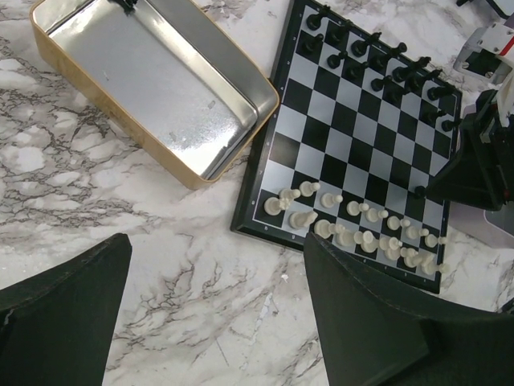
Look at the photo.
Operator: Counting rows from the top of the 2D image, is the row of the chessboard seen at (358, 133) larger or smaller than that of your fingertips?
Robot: The row number is smaller for the chessboard seen at (358, 133).
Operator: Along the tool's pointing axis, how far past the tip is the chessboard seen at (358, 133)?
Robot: 23.2 cm ahead.
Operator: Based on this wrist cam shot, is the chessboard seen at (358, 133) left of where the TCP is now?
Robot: No.
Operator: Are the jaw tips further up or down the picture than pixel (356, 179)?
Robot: The jaw tips are further down in the picture.
